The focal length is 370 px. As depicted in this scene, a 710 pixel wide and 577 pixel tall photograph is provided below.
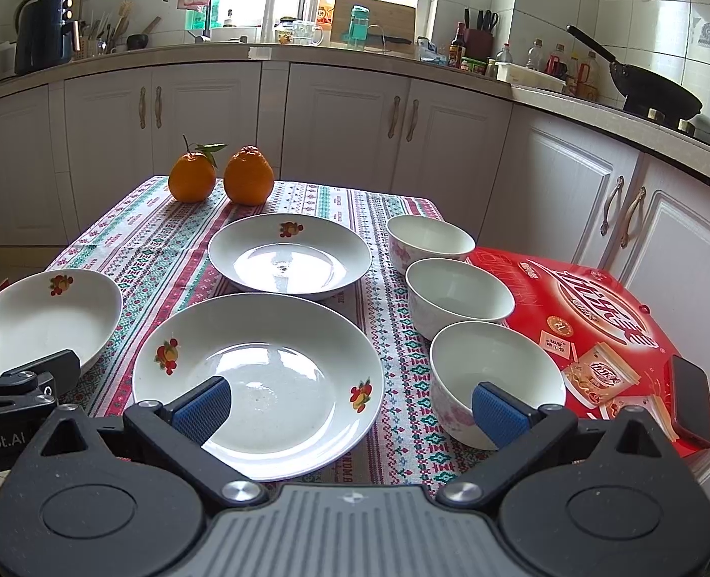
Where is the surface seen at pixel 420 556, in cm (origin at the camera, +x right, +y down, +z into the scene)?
(0.9, 3.6, 4.1)

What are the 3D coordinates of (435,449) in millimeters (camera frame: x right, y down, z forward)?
(58, 115, 249)

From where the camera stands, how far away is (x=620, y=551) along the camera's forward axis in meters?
0.033

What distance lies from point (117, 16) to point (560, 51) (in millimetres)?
1884

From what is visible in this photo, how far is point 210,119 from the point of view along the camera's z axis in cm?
105.1

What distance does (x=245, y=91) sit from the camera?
1.017m

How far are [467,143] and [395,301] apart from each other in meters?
0.985

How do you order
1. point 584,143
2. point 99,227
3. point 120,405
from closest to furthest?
point 120,405 → point 99,227 → point 584,143

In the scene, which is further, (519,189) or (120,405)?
(519,189)

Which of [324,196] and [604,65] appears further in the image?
[604,65]

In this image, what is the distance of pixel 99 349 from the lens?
0.231 metres

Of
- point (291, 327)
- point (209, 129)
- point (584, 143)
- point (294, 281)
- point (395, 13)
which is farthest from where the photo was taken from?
point (395, 13)

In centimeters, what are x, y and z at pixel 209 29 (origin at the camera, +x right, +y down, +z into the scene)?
(-57.7, -103.9, 115.4)

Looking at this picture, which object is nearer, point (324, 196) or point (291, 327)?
point (291, 327)

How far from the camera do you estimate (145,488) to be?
0.162 ft

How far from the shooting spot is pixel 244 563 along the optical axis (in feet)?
0.126

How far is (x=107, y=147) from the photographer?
3.389 ft

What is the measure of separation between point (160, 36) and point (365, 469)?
1780 millimetres

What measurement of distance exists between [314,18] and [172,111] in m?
0.729

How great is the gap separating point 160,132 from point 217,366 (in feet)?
3.598

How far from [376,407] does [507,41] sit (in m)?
1.517

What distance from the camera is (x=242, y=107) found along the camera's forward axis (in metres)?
1.045

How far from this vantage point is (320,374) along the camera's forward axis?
290 mm
